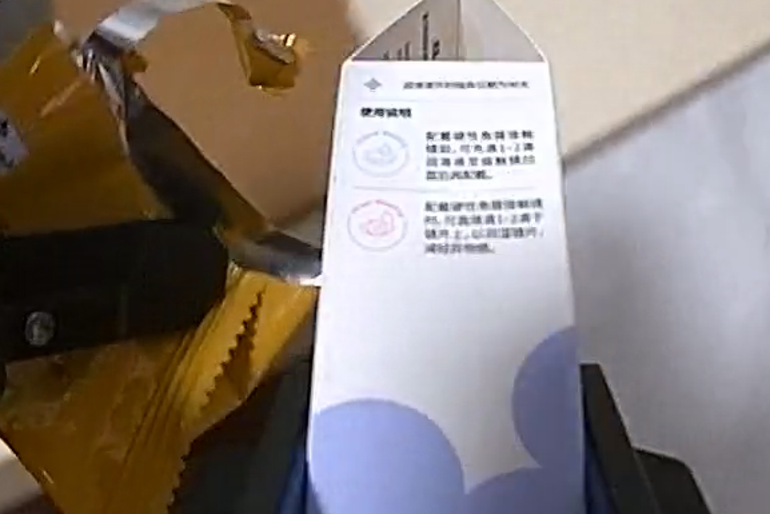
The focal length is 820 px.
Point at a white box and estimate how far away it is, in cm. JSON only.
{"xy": [450, 438], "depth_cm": 9.8}
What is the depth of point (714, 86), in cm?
34.6
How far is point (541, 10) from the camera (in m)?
0.39
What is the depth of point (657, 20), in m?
0.37
